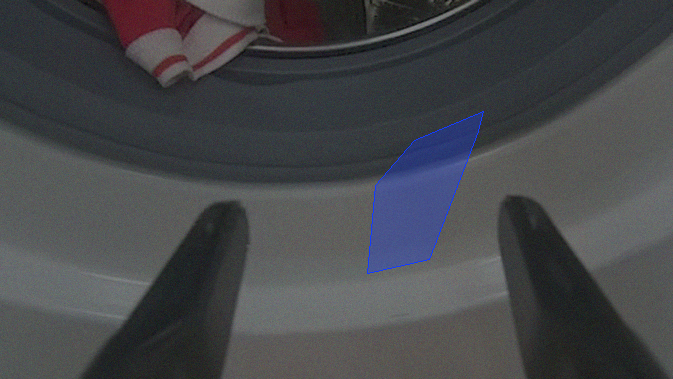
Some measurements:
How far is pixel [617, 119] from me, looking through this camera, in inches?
9.6 inches
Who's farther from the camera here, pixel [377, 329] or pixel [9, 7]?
pixel [377, 329]
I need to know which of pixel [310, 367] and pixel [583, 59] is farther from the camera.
pixel [310, 367]
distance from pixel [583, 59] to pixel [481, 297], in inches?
5.0 inches
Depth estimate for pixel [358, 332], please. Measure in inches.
12.3 inches
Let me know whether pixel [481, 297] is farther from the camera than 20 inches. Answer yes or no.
no
